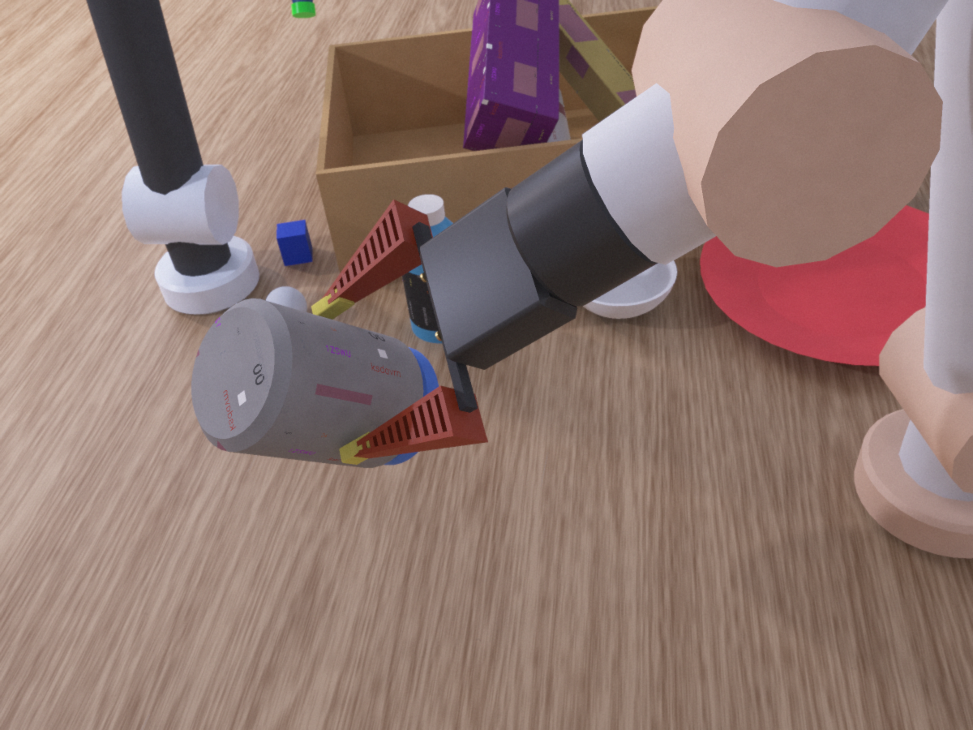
i need the depth for the box at 512,74
Tell me briefly. Roughly 0.833 m from the viewpoint.
From where this photo was taken, how far away is the jar at 301,384? Tell me briefly. Approximately 0.435 m.
farther from camera: the spot at pixel 423,431 than the spot at pixel 41,332? Return a boolean. false
Determine whether the block at 294,242 or the spot at pixel 61,530 is closer to the camera. Tell me briefly. The spot at pixel 61,530, it seems.
From the camera's point of view, is the spot at pixel 275,93 more than 2 m away? Return a boolean. false
How far is the spot at pixel 335,183 from me, looking through this camera? Tell me briefly. Close to 0.834 m.
